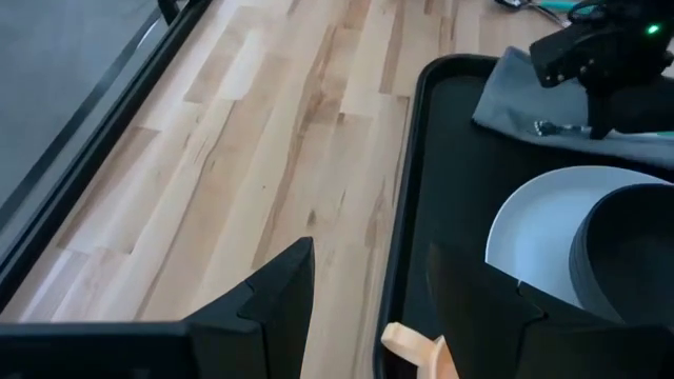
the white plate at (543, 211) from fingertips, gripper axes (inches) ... right by 8.0, down by 3.3, forward by 9.1
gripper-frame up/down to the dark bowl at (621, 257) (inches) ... down by 4.4
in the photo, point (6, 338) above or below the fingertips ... below
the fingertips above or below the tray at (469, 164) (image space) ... below
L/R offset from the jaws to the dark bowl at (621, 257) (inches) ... right by 10.1
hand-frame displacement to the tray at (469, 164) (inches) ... right by 5.5, down by 1.9, forward by 11.5
